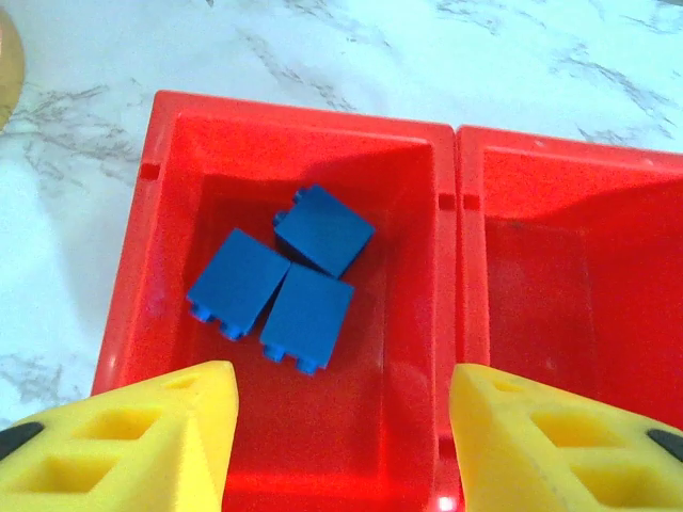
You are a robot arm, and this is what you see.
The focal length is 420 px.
A scan reads the image's pixels row by row starting from the top. Which does it reach first, the blue brick seen at (304,322) or the blue lego seen at (323,235)?

The blue lego

Starting a slow downward pan at the top of the picture, which would a viewer see before the other: the blue brick seen at (304,322) or the blue lego seen at (323,235)?

The blue lego

